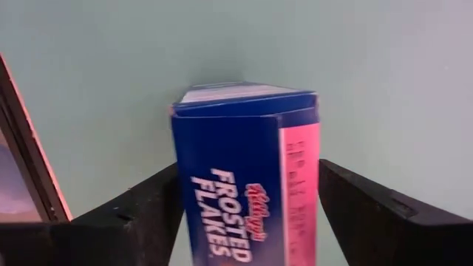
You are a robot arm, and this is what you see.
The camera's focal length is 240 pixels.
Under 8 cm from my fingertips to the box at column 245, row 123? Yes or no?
yes
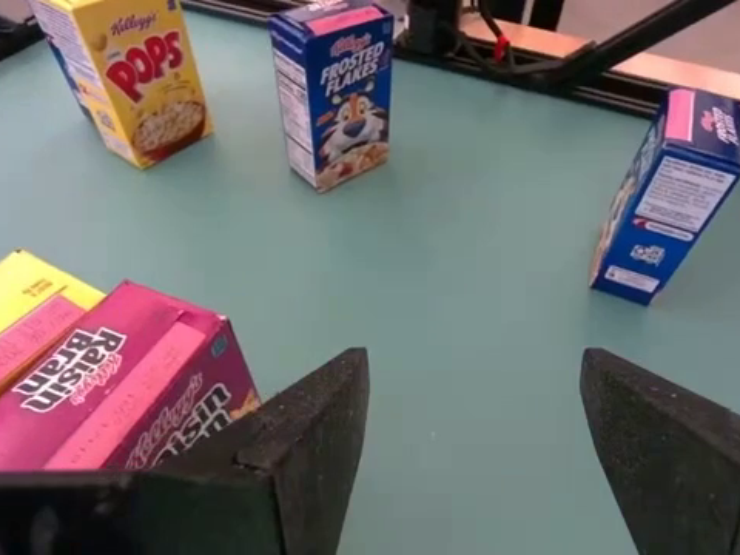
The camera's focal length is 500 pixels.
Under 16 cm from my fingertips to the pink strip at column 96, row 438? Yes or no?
yes
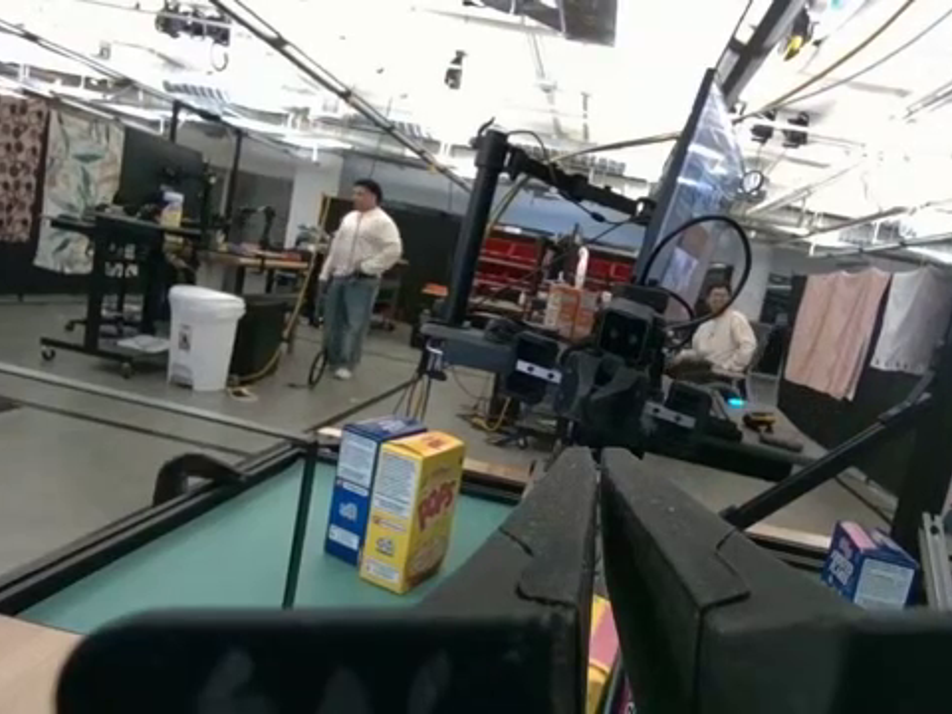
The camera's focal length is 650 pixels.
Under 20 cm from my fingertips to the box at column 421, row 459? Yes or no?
no
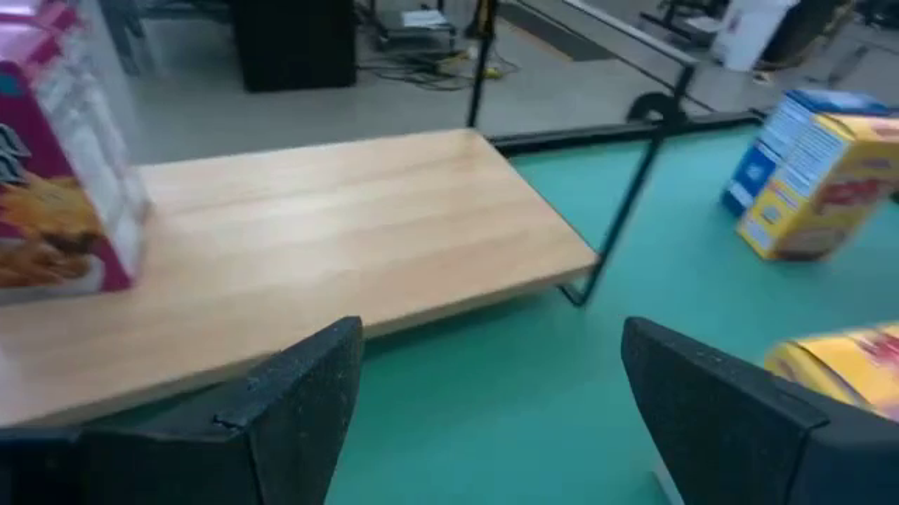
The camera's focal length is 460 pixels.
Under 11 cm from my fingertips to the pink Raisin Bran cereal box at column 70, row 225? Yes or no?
no
